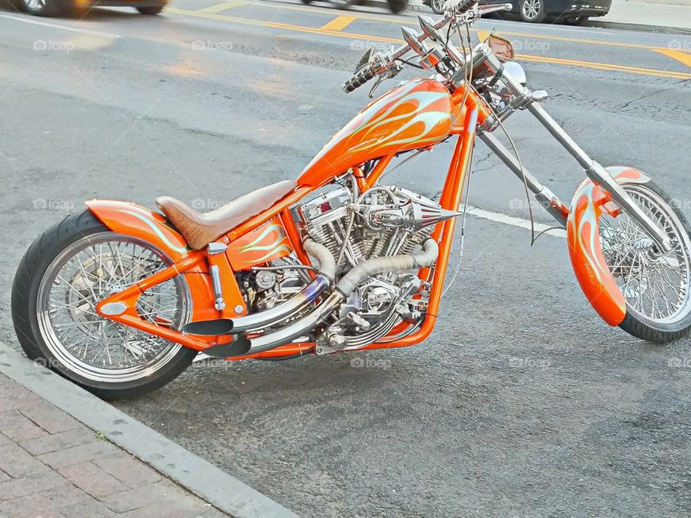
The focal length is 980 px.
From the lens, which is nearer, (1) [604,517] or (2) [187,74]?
(1) [604,517]

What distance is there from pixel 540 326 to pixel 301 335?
1593 mm

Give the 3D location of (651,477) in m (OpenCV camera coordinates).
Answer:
(1.18, 0.84, 3.79)

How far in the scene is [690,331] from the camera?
5.11m

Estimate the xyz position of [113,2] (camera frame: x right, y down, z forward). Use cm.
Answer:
(-393, -434, 1664)

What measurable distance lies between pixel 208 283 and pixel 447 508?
139 centimetres

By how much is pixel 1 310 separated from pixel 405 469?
2.57m

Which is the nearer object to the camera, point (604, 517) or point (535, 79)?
point (604, 517)

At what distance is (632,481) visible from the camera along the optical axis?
375 centimetres

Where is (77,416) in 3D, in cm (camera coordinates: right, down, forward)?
(-105, 62, 387)

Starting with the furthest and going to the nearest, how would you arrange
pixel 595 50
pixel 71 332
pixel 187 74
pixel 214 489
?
pixel 595 50
pixel 187 74
pixel 71 332
pixel 214 489

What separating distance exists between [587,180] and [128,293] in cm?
228

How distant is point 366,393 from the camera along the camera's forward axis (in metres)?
4.42

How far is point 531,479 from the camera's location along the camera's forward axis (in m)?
3.77

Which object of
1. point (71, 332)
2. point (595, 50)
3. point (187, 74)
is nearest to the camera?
point (71, 332)

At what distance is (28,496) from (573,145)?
288cm

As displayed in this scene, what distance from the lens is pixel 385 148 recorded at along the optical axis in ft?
13.6

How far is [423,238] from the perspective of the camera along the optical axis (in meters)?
4.31

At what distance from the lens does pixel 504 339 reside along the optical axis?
503 centimetres

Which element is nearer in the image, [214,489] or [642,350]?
[214,489]

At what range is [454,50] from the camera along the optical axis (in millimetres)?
4302

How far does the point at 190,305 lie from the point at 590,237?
1.92 m

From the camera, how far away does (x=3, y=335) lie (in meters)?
4.96
